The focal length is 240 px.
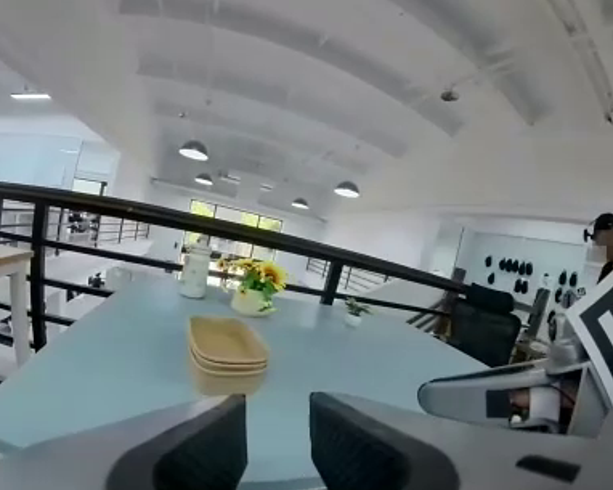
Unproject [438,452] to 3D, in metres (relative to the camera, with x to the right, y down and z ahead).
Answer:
(0.042, 0.059, 0.053)

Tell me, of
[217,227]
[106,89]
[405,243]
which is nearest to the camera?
[217,227]

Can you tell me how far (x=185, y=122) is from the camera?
4713mm

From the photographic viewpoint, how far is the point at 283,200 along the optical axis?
23.260 ft

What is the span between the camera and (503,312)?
141.7 cm

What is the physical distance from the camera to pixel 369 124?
14.342ft

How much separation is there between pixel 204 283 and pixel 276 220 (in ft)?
20.703

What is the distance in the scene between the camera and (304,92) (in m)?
3.896

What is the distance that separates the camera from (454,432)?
61 mm

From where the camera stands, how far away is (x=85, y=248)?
0.805 metres

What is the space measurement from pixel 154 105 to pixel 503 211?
249.69 inches

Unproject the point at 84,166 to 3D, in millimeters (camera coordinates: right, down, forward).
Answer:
(-4632, -1860, 3936)

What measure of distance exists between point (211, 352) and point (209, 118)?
5.407m

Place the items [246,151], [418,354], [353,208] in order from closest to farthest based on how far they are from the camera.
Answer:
[418,354], [246,151], [353,208]

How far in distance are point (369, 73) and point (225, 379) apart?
13.702 feet

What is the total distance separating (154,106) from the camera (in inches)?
164.46

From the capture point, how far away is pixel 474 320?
57.53 inches

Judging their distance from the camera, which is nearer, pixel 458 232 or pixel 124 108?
pixel 124 108

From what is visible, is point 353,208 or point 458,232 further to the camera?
point 353,208

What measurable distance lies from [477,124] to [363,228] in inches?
133.67

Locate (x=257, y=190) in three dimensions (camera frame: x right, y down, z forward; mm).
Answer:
(-1344, -1547, 6711)

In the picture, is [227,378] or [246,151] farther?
[246,151]

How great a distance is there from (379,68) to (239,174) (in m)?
4.273
